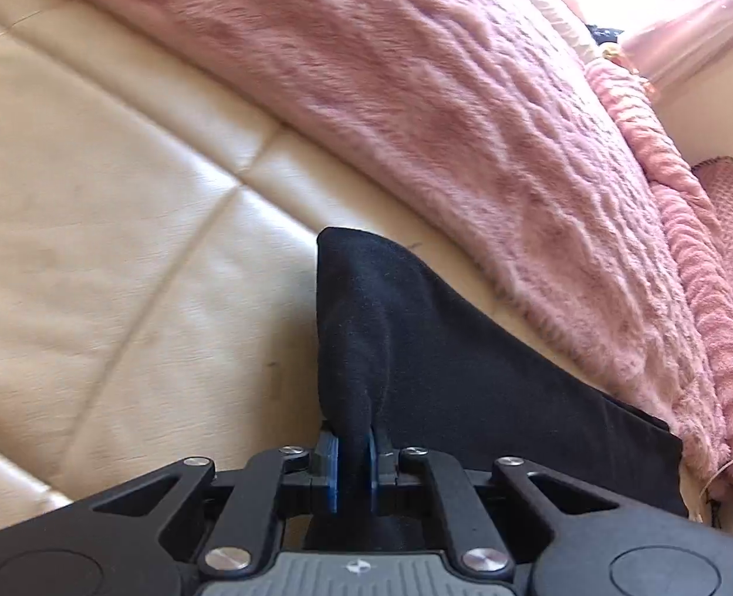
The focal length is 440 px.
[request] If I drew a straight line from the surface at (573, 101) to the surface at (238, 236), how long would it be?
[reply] The Euclidean distance from the surface at (573, 101) to the surface at (238, 236) measures 30.9 inches.
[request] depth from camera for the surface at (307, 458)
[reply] Seen from the camera, the surface at (307, 458) lies at a depth of 4.1 inches.
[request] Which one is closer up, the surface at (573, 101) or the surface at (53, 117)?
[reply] Comparing how far the surface at (573, 101) and the surface at (53, 117) are from the camera, the nearer is the surface at (53, 117).
